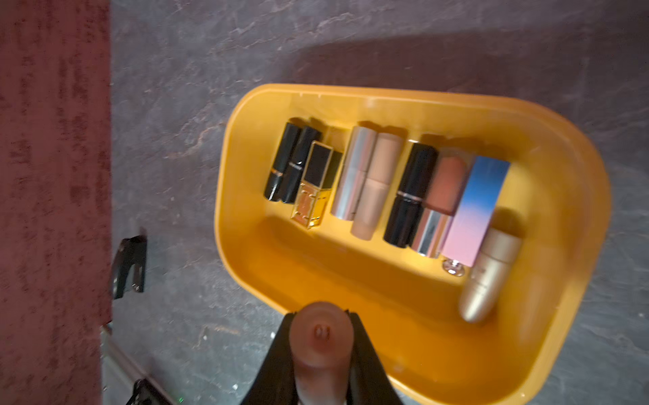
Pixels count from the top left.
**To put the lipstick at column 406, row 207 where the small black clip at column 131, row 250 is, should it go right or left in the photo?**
Left.

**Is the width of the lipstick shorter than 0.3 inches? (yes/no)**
No.

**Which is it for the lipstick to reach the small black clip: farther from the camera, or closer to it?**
Farther.

